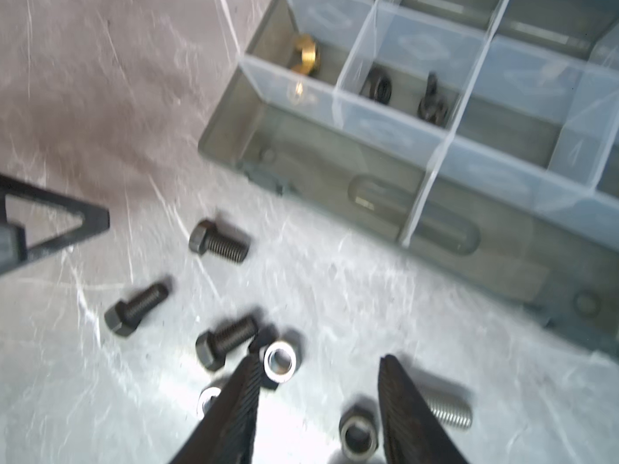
<question>Comparing the containers near (307, 161) with the brass nut, which one lies farther from the fingertips of the gripper?
A: the brass nut
B: the containers</question>
<answer>A</answer>
<question>Which side of the frame must the screws be shifted toward so it is in line with the gripper?
A: left
B: right</question>
<answer>B</answer>
<question>Which way does the containers near (307, 161) have to go in the picture to reach the screws? Up or down?
A: down
B: up</question>
<answer>A</answer>
<question>Picture the gripper moving 19 cm forward the way it points: would its fingertips end up short of the screws?
A: Yes
B: No</question>
<answer>B</answer>
